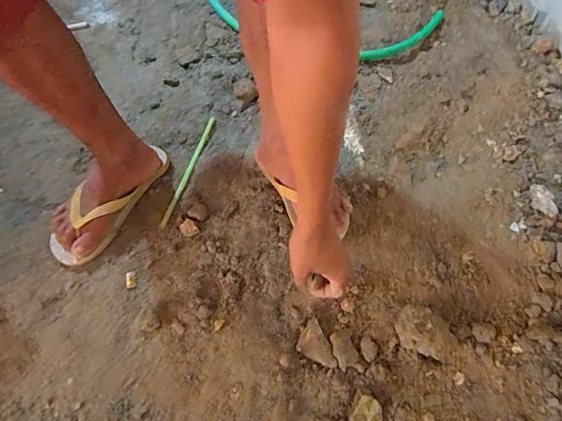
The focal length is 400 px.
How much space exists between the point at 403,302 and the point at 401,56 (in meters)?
0.574

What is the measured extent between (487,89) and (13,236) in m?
0.920

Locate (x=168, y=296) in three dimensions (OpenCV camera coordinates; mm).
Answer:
(-170, 133, 641)

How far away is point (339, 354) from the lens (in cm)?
57.8

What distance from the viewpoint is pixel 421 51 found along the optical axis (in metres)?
0.882

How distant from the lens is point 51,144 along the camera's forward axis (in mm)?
813

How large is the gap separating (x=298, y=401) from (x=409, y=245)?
297 mm

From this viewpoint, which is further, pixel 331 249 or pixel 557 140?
pixel 557 140

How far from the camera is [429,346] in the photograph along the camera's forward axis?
54.1cm

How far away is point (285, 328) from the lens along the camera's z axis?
59.9 cm

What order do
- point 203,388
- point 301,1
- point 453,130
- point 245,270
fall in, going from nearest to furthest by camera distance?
point 301,1
point 203,388
point 245,270
point 453,130

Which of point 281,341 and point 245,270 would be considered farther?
point 245,270

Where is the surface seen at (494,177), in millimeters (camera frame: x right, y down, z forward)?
(394, -60, 694)

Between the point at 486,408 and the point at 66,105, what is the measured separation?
70.6 centimetres

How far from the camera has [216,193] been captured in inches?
28.98

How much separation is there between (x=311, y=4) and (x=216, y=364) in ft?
1.624

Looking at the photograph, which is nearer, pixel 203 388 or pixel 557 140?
pixel 203 388

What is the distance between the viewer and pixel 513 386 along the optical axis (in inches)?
21.31

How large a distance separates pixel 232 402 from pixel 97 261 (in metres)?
0.306

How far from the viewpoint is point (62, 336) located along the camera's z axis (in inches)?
24.93

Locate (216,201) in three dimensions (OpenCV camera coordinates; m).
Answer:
(-0.111, -0.016, 0.726)

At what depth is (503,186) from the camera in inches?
26.90

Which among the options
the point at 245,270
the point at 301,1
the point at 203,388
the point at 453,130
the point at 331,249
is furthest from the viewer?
the point at 453,130
